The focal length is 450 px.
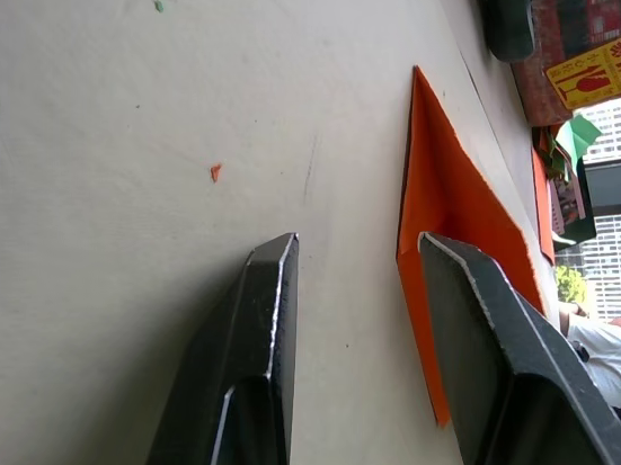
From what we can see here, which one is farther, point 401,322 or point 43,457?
point 401,322

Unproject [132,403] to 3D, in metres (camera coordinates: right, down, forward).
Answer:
(-0.029, 0.028, 0.074)

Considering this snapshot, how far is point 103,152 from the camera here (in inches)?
2.89

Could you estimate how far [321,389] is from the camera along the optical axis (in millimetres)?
112

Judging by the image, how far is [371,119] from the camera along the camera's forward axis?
0.154 meters

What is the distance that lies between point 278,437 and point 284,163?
0.066 m

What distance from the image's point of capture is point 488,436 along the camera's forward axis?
66mm

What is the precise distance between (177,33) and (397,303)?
11.2 cm

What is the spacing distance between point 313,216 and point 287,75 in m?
0.038

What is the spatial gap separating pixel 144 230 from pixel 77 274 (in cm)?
1.4

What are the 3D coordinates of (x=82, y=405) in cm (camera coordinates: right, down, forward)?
(-3.4, 2.6, 6.8)

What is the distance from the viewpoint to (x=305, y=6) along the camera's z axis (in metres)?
0.125

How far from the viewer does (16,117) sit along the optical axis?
0.208 feet

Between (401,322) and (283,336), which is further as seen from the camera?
(401,322)

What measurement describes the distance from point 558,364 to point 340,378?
0.068m

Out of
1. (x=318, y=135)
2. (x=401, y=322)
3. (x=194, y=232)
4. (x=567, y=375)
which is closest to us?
(x=567, y=375)

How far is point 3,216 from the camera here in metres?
0.062

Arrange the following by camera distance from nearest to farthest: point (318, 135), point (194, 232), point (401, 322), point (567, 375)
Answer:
1. point (567, 375)
2. point (194, 232)
3. point (318, 135)
4. point (401, 322)

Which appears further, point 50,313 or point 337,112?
point 337,112

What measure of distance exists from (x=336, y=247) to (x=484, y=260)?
0.180ft

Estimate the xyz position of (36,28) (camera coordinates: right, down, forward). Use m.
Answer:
(-0.041, -0.031, 0.066)

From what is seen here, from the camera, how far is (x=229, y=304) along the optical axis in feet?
0.230

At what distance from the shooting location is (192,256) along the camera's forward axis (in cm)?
8.6
